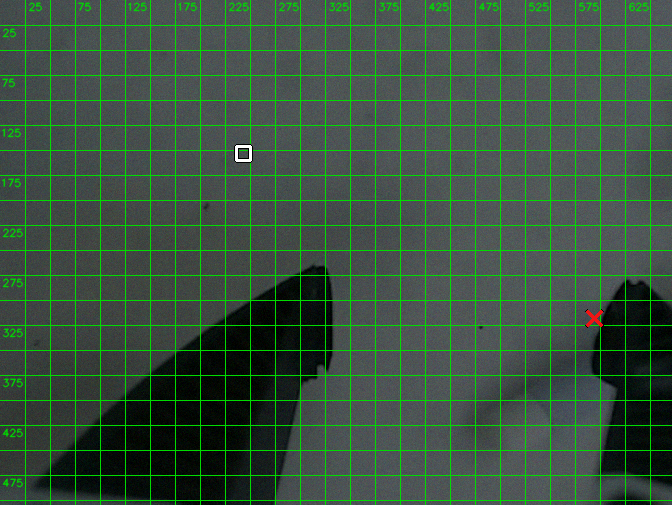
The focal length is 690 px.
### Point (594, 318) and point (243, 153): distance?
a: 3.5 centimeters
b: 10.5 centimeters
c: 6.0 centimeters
b: 10.5 centimeters

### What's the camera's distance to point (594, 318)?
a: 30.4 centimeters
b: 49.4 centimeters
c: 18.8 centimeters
c: 18.8 centimeters

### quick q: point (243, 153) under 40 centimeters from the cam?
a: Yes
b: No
a: Yes

